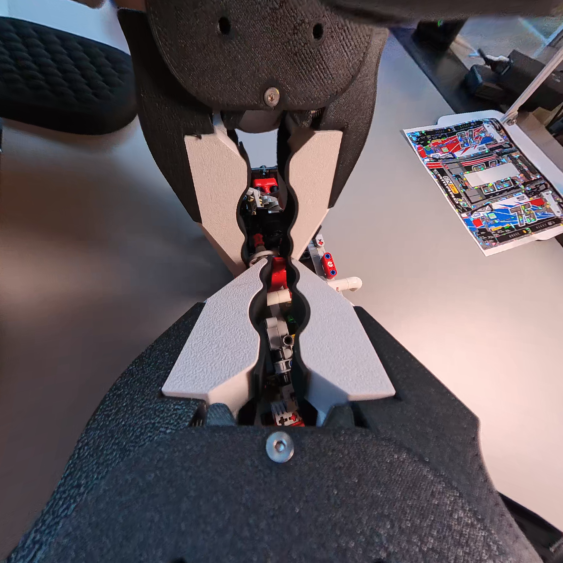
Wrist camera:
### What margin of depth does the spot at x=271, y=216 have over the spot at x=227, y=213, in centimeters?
roughly 5.1 cm

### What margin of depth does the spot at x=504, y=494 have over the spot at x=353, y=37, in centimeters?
roughly 10.0 cm

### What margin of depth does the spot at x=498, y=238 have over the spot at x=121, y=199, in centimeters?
roughly 6.8 cm

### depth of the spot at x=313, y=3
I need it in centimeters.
roughly 7.4 cm

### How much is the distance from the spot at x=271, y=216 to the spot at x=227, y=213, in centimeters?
roughly 5.6 cm

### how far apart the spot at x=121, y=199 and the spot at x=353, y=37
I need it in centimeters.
roughly 22.0 cm

